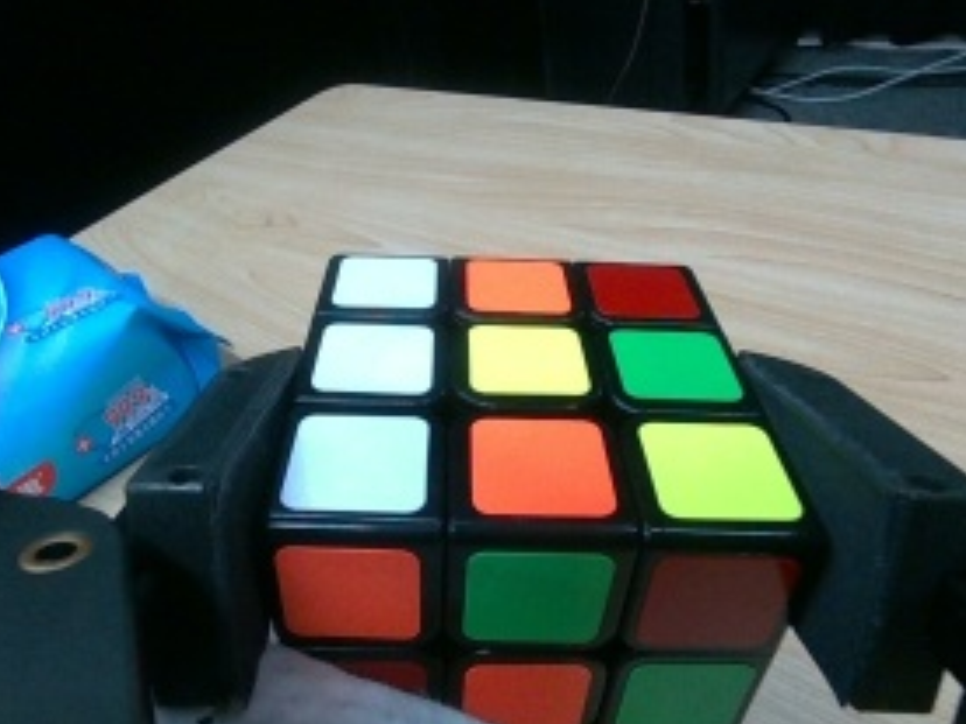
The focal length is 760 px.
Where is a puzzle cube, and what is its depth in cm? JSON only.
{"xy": [523, 480], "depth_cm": 7.1}
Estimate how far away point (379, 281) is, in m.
0.097
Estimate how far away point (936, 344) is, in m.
0.282
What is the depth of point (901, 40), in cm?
182.3
